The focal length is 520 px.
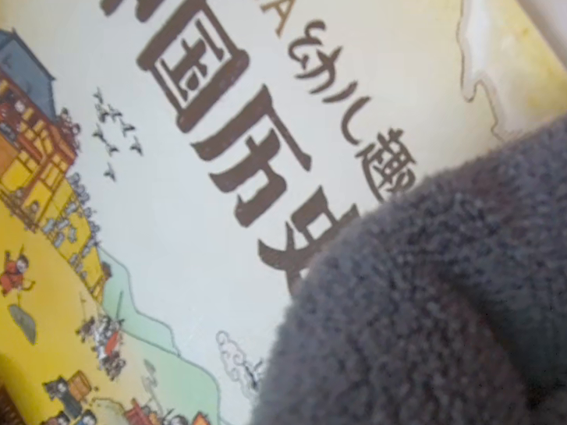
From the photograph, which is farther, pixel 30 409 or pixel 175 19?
pixel 30 409

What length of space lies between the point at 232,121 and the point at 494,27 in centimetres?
5.9

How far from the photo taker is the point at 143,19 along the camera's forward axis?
14.0 cm

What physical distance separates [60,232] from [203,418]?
5.7 cm

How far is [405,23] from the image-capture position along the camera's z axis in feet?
0.348

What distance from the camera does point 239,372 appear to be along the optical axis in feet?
0.403

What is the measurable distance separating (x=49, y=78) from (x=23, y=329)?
59 millimetres

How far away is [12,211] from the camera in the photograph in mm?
161

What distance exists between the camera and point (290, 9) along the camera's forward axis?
0.393 ft

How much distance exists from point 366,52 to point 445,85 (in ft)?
0.059

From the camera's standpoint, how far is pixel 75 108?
0.493 feet

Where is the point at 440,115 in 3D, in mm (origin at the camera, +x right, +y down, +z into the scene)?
(30, -18, 101)

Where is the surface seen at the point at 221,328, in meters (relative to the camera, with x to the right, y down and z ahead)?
(-0.013, 0.025, 0.126)

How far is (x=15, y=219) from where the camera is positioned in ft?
0.525

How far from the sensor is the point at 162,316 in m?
0.135

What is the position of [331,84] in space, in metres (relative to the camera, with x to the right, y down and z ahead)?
(0.011, -0.024, 0.114)

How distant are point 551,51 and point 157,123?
8.8 cm

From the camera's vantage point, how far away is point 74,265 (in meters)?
0.149

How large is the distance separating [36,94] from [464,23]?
0.352 feet
